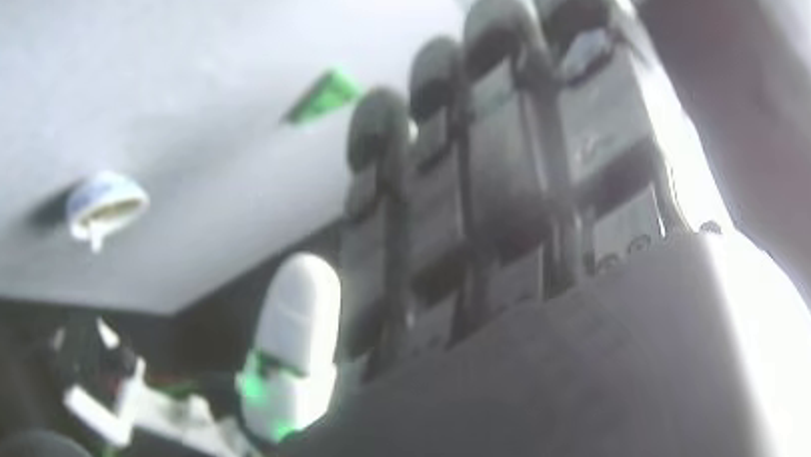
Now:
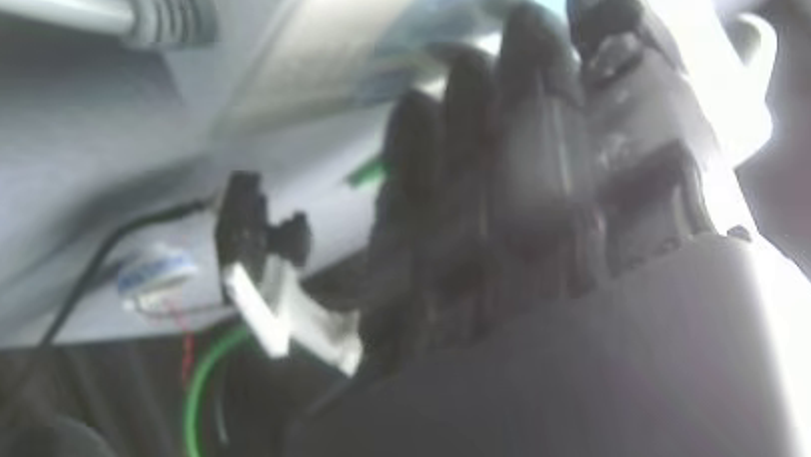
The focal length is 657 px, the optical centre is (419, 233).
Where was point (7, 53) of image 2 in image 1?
out of view
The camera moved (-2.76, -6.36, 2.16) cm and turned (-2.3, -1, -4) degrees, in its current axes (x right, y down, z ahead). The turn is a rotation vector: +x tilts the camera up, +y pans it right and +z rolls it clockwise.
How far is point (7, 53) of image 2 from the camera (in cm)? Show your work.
Same point in image 1: out of view, so can't triangulate
Depth: about 13.8 cm
